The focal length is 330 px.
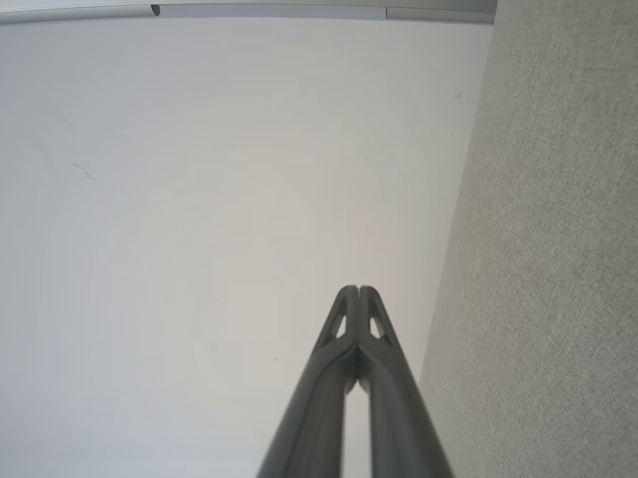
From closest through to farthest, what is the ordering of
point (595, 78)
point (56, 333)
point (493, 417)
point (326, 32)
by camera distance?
point (595, 78), point (493, 417), point (326, 32), point (56, 333)

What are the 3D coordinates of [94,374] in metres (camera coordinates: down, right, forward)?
(0.270, -0.443, 0.682)

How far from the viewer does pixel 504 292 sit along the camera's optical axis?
0.23 metres

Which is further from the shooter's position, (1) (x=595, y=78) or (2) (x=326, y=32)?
(2) (x=326, y=32)

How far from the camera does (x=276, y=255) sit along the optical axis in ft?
1.85

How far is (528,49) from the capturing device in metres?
0.21

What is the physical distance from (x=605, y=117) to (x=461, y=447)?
33.7 centimetres

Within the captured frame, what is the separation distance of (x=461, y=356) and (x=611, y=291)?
22.1cm

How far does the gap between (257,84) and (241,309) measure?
14.80 inches

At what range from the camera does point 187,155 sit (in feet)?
1.68

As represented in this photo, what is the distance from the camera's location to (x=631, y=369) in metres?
0.12

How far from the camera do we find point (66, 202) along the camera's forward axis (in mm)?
546

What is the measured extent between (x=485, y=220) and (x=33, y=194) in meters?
0.66

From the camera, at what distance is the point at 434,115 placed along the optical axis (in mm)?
484

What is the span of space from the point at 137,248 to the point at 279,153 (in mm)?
285

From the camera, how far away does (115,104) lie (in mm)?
491

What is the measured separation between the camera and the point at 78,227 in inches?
22.01

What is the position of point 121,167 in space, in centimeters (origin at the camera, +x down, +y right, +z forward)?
(-10.8, -29.8, 52.2)

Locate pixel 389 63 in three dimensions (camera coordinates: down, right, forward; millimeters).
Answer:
(-255, 101, 462)

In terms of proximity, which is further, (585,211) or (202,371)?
(202,371)

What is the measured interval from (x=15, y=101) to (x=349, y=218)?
0.52 meters

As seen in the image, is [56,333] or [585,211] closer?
[585,211]

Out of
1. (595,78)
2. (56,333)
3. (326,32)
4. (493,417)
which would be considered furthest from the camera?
(56,333)
